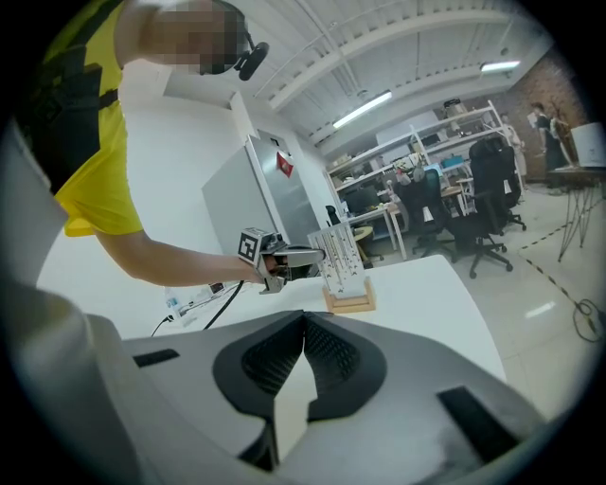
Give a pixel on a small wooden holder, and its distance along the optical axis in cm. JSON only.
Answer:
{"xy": [348, 300], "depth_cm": 27.6}

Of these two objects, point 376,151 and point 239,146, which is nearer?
point 239,146

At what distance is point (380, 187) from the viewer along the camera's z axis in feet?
9.57

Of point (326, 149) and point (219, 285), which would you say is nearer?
point (219, 285)

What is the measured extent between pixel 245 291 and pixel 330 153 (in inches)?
150.52

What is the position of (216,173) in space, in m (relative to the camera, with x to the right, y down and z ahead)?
(-0.551, -0.414, 0.776)

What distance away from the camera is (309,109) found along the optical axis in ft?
6.85

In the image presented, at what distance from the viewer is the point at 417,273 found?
11.19 inches

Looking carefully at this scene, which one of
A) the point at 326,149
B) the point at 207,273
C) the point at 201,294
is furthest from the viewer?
the point at 326,149

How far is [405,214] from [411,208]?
0.14 meters

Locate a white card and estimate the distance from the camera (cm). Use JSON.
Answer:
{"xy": [339, 252], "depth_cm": 27.4}

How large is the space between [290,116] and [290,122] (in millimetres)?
176

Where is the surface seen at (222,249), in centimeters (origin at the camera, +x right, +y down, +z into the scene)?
(-56.4, 7.3, 92.4)

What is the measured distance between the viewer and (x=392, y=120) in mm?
2355

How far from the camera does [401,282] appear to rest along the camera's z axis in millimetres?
285

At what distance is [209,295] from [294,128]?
324.0cm

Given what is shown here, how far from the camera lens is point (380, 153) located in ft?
8.56

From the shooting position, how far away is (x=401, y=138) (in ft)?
6.54

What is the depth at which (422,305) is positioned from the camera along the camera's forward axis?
19.4 centimetres
